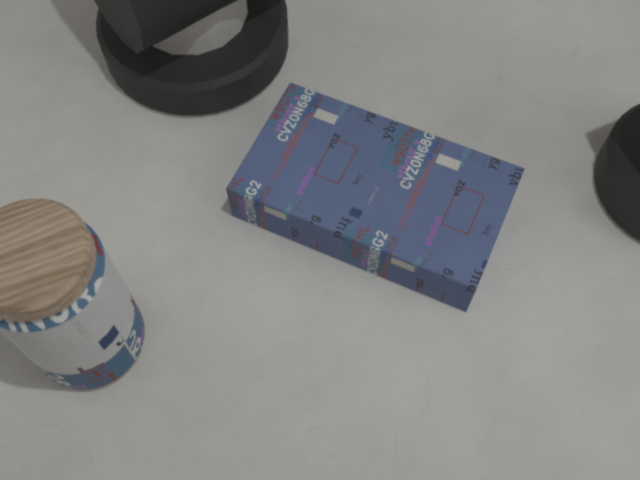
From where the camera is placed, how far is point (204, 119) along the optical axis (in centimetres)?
55.0

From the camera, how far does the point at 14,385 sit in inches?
18.09

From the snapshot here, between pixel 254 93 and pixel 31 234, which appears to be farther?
pixel 254 93

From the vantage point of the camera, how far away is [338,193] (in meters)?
0.478

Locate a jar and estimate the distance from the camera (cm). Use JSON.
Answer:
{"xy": [64, 296], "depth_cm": 35.7}

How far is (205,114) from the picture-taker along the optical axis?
547 mm

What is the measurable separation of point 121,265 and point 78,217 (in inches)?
4.95

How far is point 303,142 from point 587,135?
207 mm

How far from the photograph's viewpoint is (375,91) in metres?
0.561

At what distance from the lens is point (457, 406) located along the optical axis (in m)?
0.453

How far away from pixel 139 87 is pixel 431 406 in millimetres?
292

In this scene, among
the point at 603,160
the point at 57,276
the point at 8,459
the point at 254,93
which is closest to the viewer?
the point at 57,276

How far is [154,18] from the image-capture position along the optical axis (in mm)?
459

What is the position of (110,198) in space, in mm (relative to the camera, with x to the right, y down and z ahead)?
(-143, -28, 520)

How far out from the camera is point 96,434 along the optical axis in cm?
44.6

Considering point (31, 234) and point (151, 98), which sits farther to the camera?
point (151, 98)

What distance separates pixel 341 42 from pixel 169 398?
29.7 cm

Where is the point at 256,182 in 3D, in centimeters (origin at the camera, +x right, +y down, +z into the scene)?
(-4.0, -3.6, 48.2)
